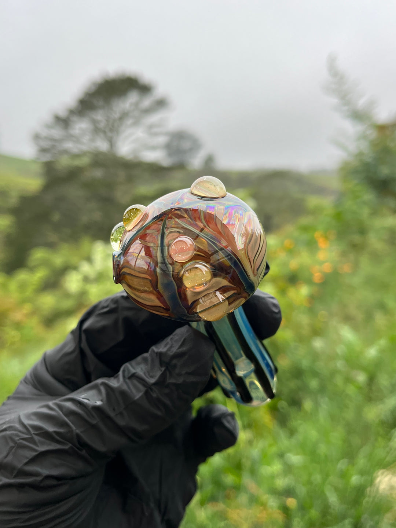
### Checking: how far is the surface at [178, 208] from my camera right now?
135 millimetres

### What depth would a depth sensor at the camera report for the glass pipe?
128 millimetres

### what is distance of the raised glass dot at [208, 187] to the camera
140 millimetres

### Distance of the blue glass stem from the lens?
167 millimetres

